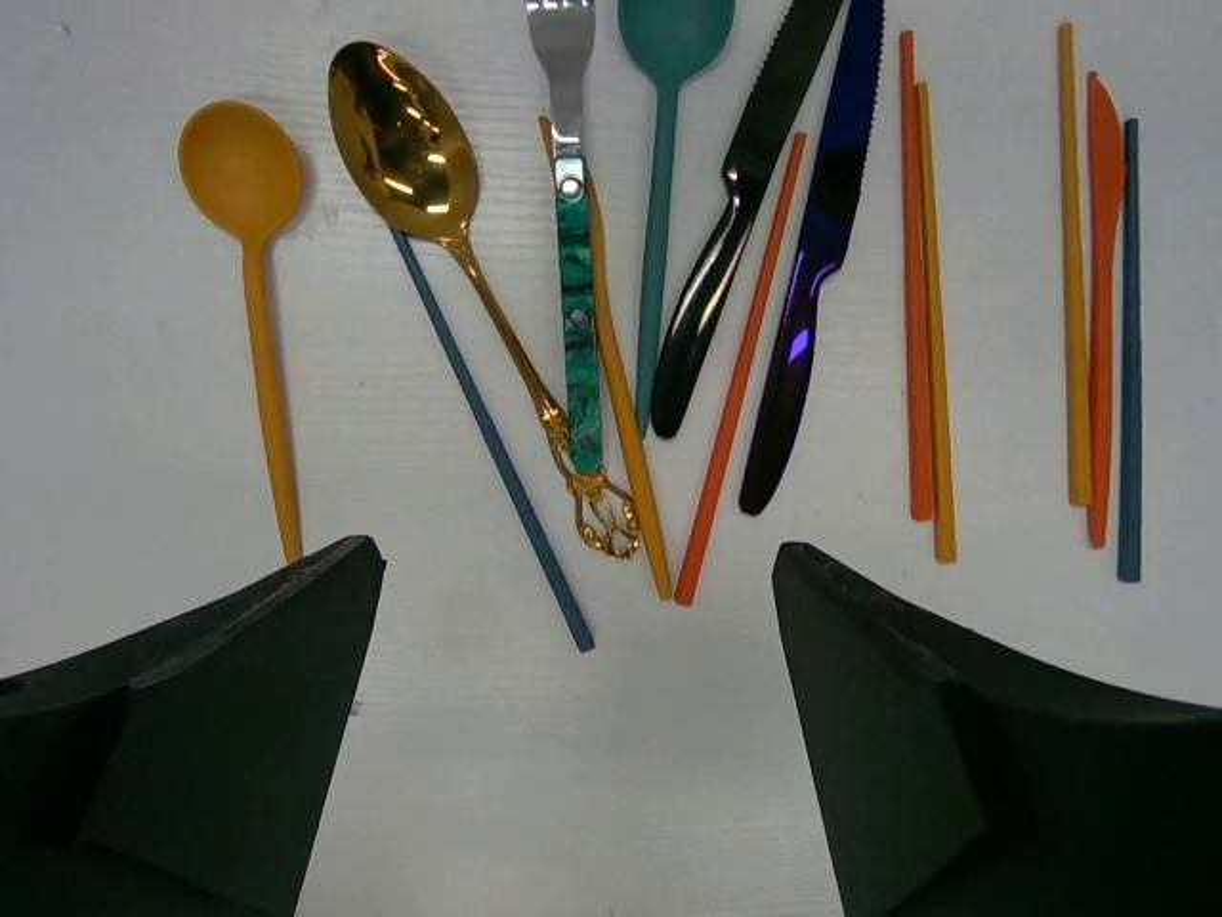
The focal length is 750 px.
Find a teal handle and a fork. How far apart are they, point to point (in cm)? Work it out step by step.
Teal handle: at (669, 96), depth ≈ 27.1 cm
Fork: at (562, 52), depth ≈ 26.9 cm
Difference across the image ≈ 4.2 cm
Depth difference = 27.1 - 26.9 = 0.2 cm
Straight-line distance = √(difference across the image² + depth difference²) = √(4.2² + 0.2²) = 4.2 cm
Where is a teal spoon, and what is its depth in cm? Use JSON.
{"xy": [676, 37], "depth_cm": 26.3}
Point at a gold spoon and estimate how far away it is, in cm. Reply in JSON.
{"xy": [405, 148], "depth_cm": 25.0}
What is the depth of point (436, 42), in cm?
26.7
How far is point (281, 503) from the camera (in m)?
0.284
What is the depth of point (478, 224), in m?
0.277
